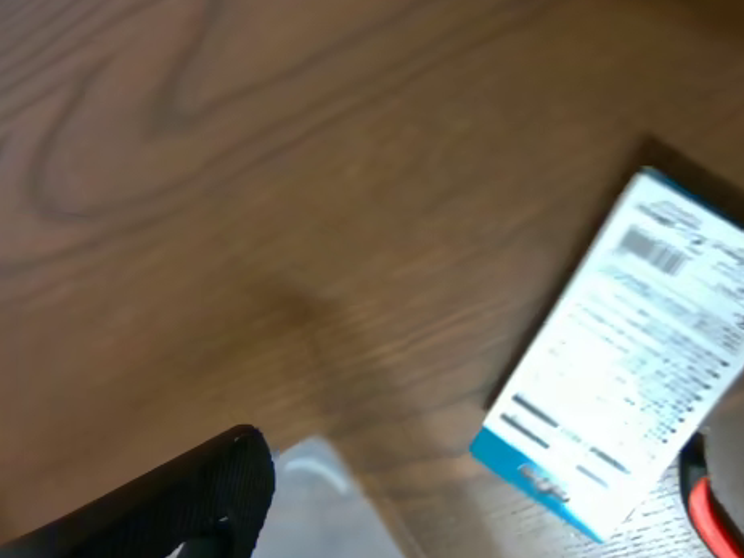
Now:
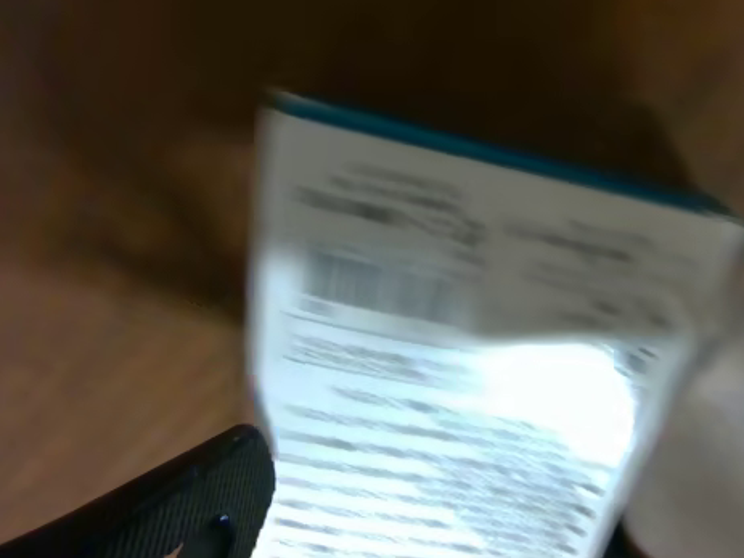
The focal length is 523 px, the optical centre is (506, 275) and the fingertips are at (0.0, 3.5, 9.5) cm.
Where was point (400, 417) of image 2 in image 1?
[632, 315]
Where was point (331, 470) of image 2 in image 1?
[588, 331]
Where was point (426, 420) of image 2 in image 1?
[642, 320]
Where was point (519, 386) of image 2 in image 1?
[691, 317]
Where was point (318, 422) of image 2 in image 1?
[595, 304]
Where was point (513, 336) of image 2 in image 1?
[698, 291]
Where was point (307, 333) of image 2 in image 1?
[611, 262]
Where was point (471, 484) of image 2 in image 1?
[646, 363]
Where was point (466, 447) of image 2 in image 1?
[653, 341]
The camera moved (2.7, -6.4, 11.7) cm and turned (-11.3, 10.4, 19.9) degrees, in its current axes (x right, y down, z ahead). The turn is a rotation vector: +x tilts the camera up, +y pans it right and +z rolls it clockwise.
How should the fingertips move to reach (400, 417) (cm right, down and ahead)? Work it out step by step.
Same point in image 1: (632, 315)
Lens distortion: small
Without the rotation = (632, 315) rotated by (11.3, -10.4, -19.9) degrees = (525, 185)
Parallax in y = 185 - 417 = -232 px
Pixels from centre = 185 - 275 = -90 px
Depth = (focal length * move down - pixels from centre * move ahead) / parallax = (523 * (-6.4) - (-90) * 11.7) / (-232) = (-3347.2 - (-1053)) / (-232) = -2294.2 / (-232) = 9.9 cm
Right of the camera = (x - centre x) * depth / focal length = (400 - 506) * 9.9 / 523 = -2.0 cm
Down from the camera = (y - centre y) * depth / focal length = (417 - 275) * 9.9 / 523 = 2.7 cm
Offset = (right, down, depth) - fingertips = (-2.0, 2.7, 9.9) - (0.0, 3.5, 9.5) = (-2.0, -0.8, 0.4) cm
Would closing now pinch that exact spot? maybe
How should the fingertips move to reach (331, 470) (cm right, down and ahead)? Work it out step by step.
Same point in image 1: (588, 331)
Lens distortion: small
Without the rotation = (588, 331) rotated by (11.3, -10.4, -19.9) degrees = (490, 215)
Parallax in y = 215 - 470 = -255 px
Pixels from centre = 215 - 275 = -60 px
Depth = (focal length * move down - pixels from centre * move ahead) / parallax = (523 * (-6.4) - (-60) * 11.7) / (-255) = (-3347.2 - (-702)) / (-255) = -2645.2 / (-255) = 10.4 cm
Right of the camera = (x - centre x) * depth / focal length = (331 - 506) * 10.4 / 523 = -3.5 cm
Down from the camera = (y - centre y) * depth / focal length = (470 - 275) * 10.4 / 523 = 3.9 cm
Offset = (right, down, depth) - fingertips = (-3.5, 3.9, 10.4) - (0.0, 3.5, 9.5) = (-3.5, 0.4, 0.9) cm
Would closing now pinch that exact spot? maybe
